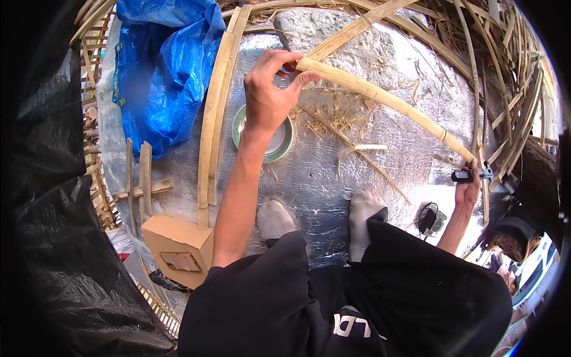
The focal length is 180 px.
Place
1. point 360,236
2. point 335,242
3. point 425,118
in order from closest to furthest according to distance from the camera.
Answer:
1. point 425,118
2. point 360,236
3. point 335,242

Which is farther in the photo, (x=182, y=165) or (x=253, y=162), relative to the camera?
(x=182, y=165)

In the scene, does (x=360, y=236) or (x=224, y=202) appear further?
(x=360, y=236)

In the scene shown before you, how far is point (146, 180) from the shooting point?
0.407m

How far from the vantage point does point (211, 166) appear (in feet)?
1.377

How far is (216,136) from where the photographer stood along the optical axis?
0.393 m

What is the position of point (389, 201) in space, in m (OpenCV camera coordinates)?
(0.246, 0.066, 0.414)

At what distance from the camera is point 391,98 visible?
0.253m

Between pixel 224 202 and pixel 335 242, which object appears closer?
pixel 224 202

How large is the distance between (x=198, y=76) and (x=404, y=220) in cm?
59.1

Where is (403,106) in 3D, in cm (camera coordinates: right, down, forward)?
(19.2, -11.9, 25.6)

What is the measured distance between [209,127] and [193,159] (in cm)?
11.4

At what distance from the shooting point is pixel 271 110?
9.70 inches

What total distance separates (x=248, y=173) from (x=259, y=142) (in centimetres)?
5.3

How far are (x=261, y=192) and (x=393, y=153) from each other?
1.078 ft

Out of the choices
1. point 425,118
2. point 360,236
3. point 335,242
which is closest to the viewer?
point 425,118

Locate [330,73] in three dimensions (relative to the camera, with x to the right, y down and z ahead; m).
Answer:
(0.059, -0.157, 0.246)

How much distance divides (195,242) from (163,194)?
0.653ft

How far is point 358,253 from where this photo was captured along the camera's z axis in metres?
0.401

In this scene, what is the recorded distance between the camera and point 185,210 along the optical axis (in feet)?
1.606

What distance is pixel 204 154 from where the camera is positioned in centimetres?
39.7

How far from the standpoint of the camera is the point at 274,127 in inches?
10.54

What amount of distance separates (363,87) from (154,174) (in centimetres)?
59.2
